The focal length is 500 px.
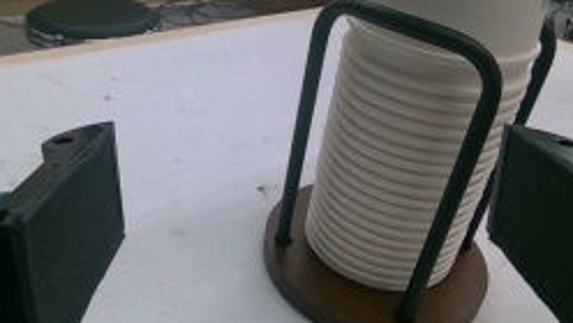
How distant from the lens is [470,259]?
24.6 centimetres

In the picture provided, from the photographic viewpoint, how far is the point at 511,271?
0.259 metres

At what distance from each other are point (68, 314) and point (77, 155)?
2.6 cm

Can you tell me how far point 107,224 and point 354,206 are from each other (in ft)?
0.425

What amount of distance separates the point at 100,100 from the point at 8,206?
31.3cm

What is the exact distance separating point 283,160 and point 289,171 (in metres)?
0.103

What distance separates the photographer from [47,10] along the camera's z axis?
113.4 cm

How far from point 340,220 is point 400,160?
0.042 meters

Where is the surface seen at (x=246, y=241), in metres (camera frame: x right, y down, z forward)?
(-0.021, 0.040, 0.252)

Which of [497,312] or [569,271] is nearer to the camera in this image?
[569,271]

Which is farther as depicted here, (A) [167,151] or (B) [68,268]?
(A) [167,151]

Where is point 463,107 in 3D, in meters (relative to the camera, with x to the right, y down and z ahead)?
(0.060, -0.019, 0.173)

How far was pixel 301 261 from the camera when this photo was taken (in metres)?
0.231

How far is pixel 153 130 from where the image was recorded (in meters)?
0.334

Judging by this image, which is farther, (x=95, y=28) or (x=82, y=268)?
(x=95, y=28)

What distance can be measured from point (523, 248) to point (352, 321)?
0.396 ft

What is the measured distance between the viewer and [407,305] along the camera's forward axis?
0.203 metres

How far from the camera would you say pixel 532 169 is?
0.311 ft

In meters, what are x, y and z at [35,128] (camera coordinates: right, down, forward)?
(-0.164, -0.022, 0.316)

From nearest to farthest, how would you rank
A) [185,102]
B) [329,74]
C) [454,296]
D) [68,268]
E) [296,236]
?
1. [68,268]
2. [454,296]
3. [296,236]
4. [185,102]
5. [329,74]

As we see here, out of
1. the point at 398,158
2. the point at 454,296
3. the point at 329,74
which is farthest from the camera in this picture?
the point at 329,74

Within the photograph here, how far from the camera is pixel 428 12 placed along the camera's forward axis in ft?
0.531

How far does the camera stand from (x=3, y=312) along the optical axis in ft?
0.221
